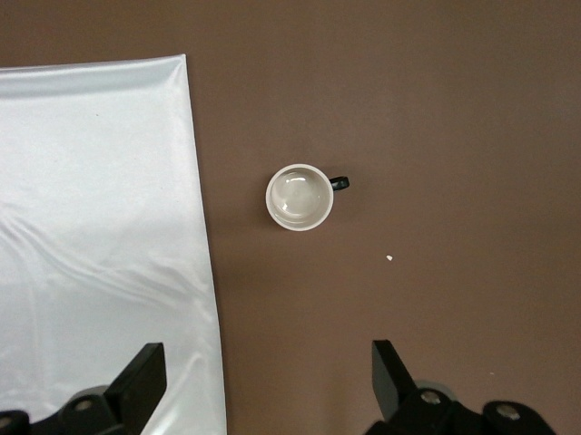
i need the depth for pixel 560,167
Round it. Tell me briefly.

Approximately 57 cm.

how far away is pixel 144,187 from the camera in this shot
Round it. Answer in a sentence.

Pixel 144,187 sits about 56 cm away.

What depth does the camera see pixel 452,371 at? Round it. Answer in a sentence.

I'd estimate 62 cm.

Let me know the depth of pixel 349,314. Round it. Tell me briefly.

Depth: 60 cm.

